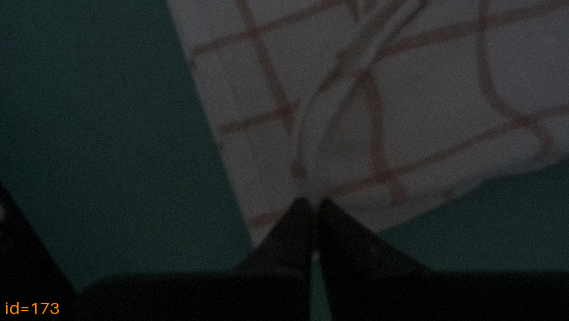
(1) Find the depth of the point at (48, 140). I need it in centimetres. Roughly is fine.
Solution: about 16 centimetres
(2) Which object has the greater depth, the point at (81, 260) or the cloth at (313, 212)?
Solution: the point at (81, 260)
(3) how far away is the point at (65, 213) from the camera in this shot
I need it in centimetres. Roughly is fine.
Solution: about 16 centimetres
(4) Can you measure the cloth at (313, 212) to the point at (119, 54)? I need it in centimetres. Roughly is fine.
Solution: about 15 centimetres
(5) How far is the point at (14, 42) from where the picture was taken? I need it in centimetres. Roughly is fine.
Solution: about 16 centimetres
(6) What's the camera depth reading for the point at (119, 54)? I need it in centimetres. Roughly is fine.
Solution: about 17 centimetres
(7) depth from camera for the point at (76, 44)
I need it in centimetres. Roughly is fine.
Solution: about 16 centimetres
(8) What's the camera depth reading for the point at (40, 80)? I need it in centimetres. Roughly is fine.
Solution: about 16 centimetres
